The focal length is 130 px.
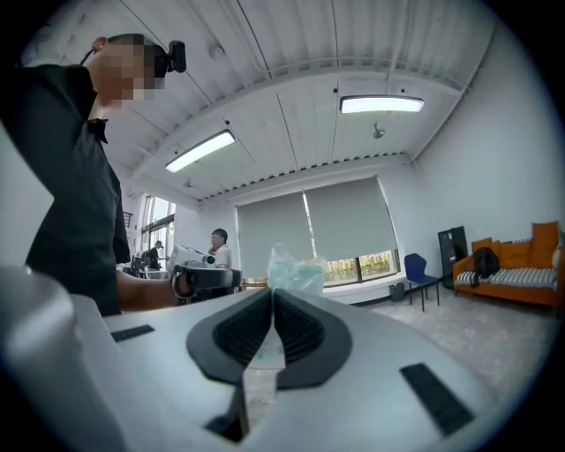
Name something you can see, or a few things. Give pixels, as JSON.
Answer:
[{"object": "small teal package", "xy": [296, 267]}]

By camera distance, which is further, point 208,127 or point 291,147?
point 291,147

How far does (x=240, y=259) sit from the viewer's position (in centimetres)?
304.8

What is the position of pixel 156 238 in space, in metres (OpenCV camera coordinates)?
(-4.988, 0.602, 4.275)

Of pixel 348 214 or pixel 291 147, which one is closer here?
pixel 291 147

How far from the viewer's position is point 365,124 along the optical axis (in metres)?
1.582

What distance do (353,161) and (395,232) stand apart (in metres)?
1.750

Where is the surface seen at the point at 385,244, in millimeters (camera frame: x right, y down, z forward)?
(2185, 432, 2306)

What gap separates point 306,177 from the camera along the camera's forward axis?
2.741 m

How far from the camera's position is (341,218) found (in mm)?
2652

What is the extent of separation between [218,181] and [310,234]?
2322mm

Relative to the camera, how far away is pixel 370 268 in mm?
2372

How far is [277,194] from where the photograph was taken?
3071mm

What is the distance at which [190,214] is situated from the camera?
3551 mm

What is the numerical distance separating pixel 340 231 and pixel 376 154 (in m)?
1.883

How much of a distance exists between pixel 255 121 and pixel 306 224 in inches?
83.20

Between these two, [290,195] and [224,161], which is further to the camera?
[290,195]

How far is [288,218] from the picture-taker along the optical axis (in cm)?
294.9
